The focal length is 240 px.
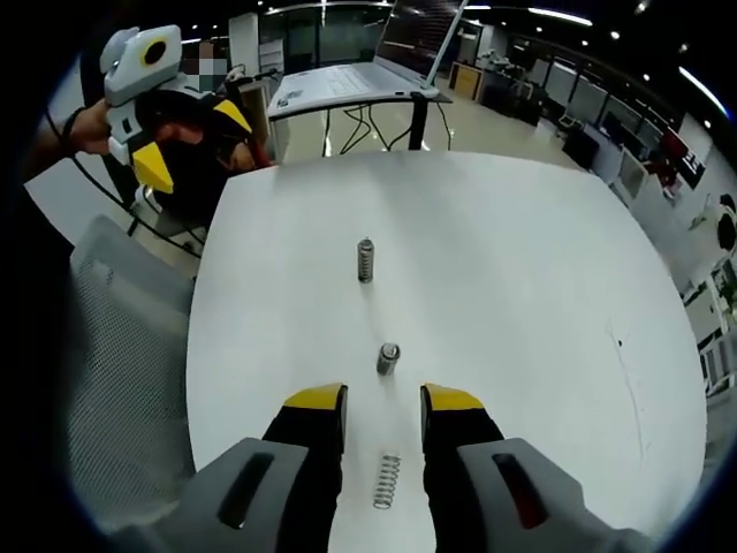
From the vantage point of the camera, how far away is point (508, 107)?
3.101m

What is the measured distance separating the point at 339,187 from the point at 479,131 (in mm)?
3013

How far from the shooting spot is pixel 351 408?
0.644ft

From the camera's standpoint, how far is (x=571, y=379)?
0.683 feet

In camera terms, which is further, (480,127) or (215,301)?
(480,127)

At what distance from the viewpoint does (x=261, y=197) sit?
13.81 inches

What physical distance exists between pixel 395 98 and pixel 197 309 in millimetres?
399

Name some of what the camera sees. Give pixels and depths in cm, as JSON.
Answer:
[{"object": "loose spring", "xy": [387, 479], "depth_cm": 15.9}]

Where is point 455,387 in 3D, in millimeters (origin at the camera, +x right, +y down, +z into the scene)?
(74, 102, 210)

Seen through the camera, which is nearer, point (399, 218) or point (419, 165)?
point (399, 218)

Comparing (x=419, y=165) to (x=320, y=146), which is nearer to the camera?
(x=419, y=165)

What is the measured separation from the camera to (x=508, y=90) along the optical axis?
2.888 meters

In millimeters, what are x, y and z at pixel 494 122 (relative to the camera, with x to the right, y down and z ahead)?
(1783, -2431, 2838)

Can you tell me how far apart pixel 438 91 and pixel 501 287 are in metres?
0.316

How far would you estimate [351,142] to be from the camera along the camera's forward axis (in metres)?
2.036

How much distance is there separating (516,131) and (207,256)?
4.091 m

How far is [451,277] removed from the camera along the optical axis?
28.1cm

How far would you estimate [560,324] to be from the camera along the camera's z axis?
9.83 inches
